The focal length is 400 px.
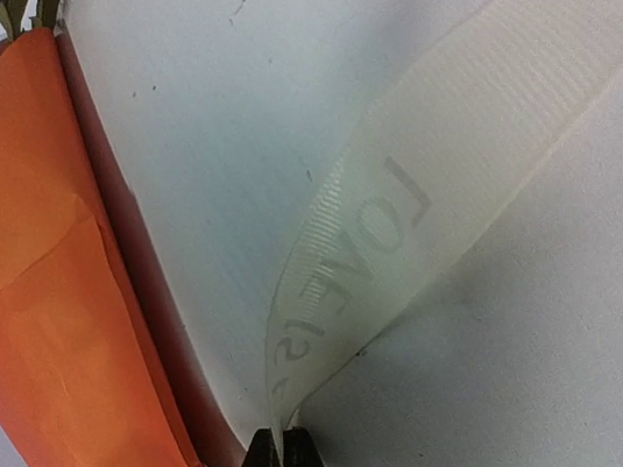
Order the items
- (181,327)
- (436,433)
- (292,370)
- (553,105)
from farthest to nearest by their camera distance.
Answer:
(181,327) → (292,370) → (436,433) → (553,105)

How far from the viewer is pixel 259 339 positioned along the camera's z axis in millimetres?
94

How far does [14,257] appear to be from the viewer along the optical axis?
0.130m

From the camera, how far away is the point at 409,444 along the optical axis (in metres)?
0.071

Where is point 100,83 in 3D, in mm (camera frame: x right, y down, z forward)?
(-76, -56, 126)

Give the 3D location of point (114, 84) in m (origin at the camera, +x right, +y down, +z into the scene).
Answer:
(-0.066, -0.051, 0.119)

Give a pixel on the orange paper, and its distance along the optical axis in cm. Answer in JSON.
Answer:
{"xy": [33, 312], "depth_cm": 13.1}

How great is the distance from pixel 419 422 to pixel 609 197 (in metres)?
0.051

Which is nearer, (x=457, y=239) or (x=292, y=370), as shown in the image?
(x=457, y=239)

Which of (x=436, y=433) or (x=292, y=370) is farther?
(x=292, y=370)

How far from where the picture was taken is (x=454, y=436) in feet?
0.211

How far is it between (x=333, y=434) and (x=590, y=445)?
56mm

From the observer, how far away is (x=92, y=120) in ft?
0.446

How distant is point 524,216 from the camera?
0.168 ft

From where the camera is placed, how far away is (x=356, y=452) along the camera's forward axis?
0.081m

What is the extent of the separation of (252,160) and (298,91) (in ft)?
0.062

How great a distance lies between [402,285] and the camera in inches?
2.61

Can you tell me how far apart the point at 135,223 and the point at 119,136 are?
3.0 centimetres
